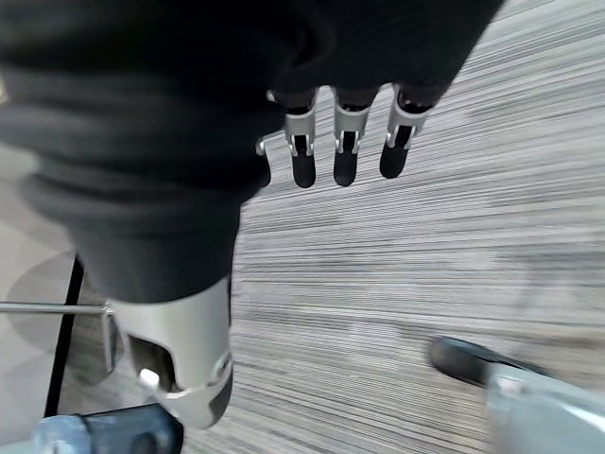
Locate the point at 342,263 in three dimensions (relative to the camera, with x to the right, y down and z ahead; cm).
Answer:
(12.0, 5.1, 67.6)

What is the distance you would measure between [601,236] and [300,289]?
0.548 metres

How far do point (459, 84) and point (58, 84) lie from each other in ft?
2.416

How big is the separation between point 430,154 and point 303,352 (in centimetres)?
51.4

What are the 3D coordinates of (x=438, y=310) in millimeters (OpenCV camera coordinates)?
(277, 130, 558)

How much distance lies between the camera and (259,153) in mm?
64

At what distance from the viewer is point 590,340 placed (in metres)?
0.442

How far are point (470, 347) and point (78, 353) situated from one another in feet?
4.821

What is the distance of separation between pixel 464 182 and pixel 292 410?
2.010 feet

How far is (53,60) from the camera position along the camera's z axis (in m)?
0.039

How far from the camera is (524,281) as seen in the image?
19.61 inches

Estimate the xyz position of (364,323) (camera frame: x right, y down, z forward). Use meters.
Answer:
(0.157, 0.175, 0.627)

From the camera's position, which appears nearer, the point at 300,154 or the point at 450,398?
the point at 300,154

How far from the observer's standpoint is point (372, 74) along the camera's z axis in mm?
69

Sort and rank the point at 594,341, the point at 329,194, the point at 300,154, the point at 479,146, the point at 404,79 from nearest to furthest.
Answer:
the point at 404,79 < the point at 300,154 < the point at 594,341 < the point at 479,146 < the point at 329,194

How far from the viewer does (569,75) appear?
0.506 meters

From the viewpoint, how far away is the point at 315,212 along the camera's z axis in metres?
0.738

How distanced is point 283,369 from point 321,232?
345mm

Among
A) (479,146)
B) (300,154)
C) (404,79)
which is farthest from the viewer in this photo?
(479,146)

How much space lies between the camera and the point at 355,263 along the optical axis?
0.660 m

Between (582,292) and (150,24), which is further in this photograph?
(582,292)

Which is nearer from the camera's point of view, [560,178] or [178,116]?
[178,116]

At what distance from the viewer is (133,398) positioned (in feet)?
3.305
